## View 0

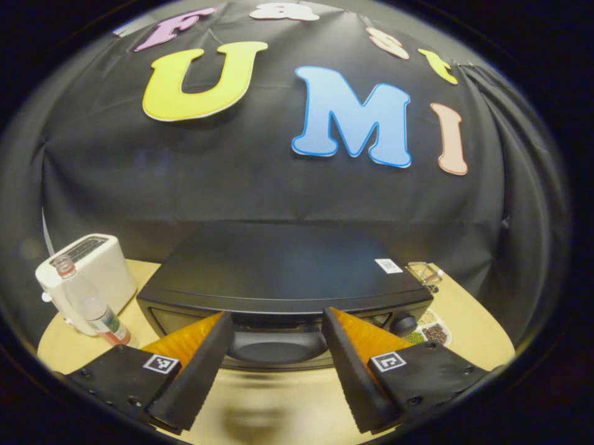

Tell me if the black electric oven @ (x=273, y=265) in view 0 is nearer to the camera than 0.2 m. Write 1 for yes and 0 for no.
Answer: 0
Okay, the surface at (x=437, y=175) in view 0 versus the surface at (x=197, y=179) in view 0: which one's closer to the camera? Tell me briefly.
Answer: Should be the surface at (x=197, y=179) in view 0.
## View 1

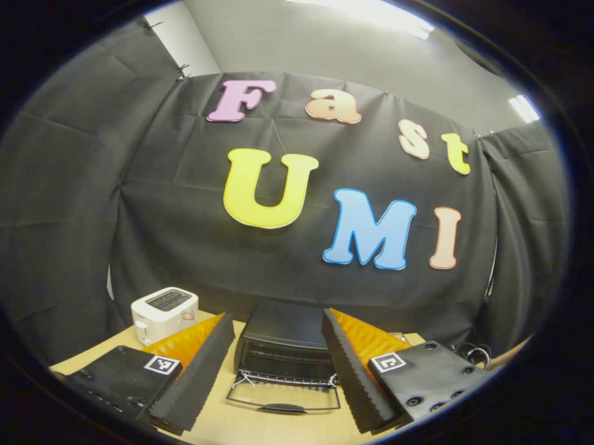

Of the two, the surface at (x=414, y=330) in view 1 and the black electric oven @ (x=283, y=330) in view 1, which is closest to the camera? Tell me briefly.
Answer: Going with the black electric oven @ (x=283, y=330) in view 1.
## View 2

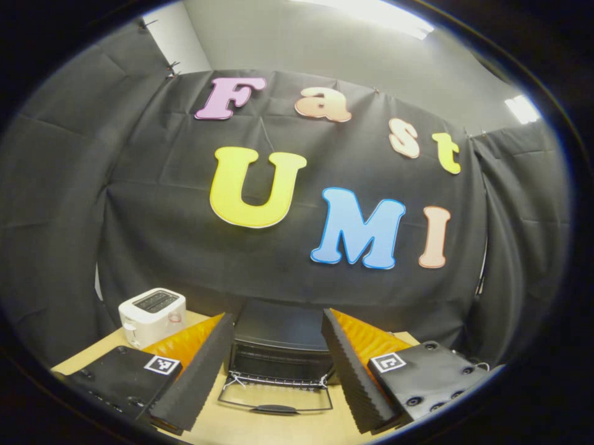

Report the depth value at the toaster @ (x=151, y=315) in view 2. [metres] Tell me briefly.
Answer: 0.356 m or so.
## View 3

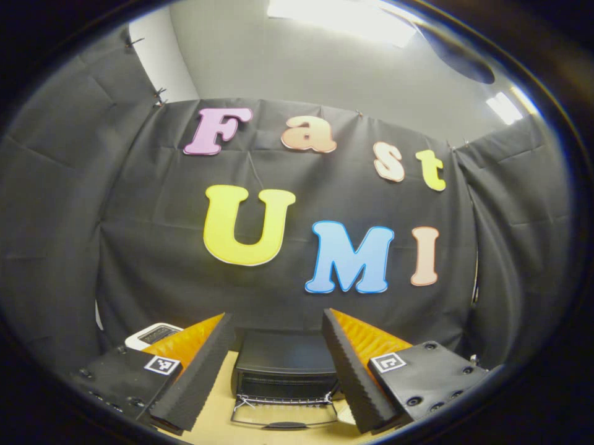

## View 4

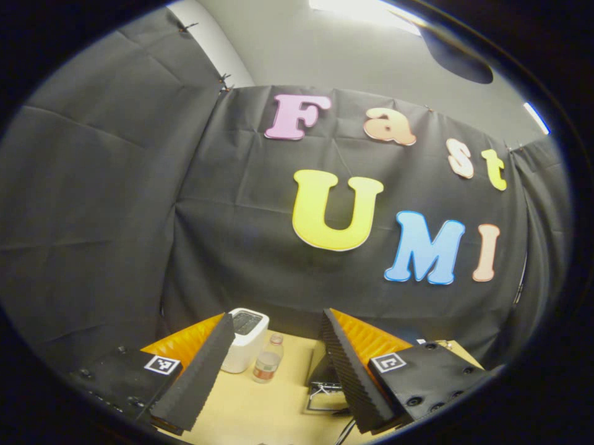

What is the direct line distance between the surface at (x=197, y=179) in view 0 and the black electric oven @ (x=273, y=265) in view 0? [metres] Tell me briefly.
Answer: Close to 0.329 m.
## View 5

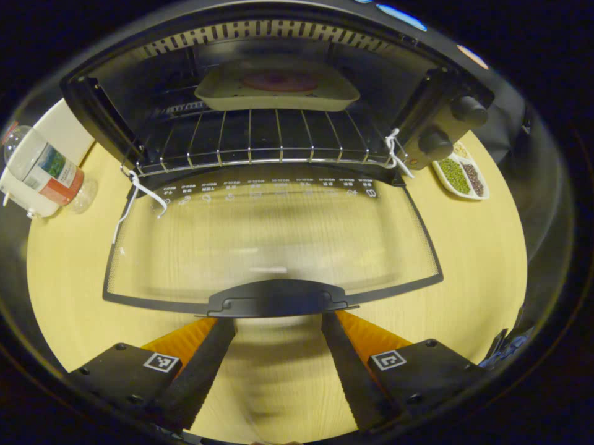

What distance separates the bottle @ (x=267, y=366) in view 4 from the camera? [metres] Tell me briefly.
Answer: Roughly 0.377 m from the viewpoint.
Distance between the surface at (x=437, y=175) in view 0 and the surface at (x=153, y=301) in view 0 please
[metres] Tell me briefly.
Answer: Just about 0.765 m.
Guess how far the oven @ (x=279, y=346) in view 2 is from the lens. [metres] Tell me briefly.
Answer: Depth: 0.360 m.
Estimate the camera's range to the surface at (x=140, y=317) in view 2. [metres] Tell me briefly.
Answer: About 0.322 m.
